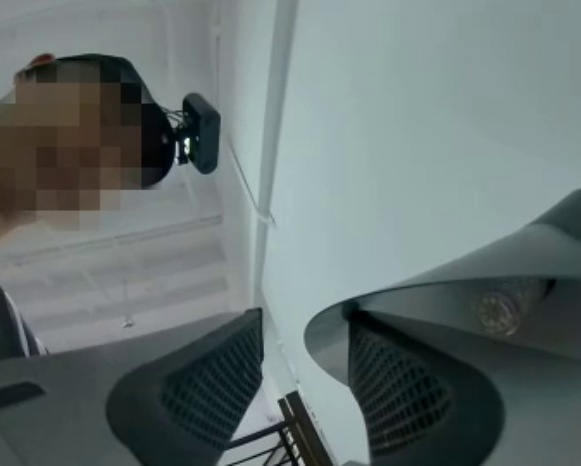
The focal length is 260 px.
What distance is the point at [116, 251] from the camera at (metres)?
The camera sees the point at [116, 251] at a depth of 2.829 metres.
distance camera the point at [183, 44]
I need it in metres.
The camera depth at the point at [183, 44] is 1.294 metres.
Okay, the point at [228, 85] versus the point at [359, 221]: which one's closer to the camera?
Between the point at [228, 85] and the point at [359, 221], the one more in the foreground is the point at [359, 221].
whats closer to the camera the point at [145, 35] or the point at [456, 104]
Of the point at [145, 35] and the point at [456, 104], the shallower in depth is the point at [456, 104].
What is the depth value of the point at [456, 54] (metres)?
Measured from the camera, the point at [456, 54] is 0.283 metres away.
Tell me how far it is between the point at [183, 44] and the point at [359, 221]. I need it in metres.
Going straight from the point at [183, 44] to the point at [359, 221] covers 1.562 metres.
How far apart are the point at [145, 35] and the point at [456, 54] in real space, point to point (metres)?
Between the point at [145, 35] and the point at [456, 54], the distance is 1.699 metres.
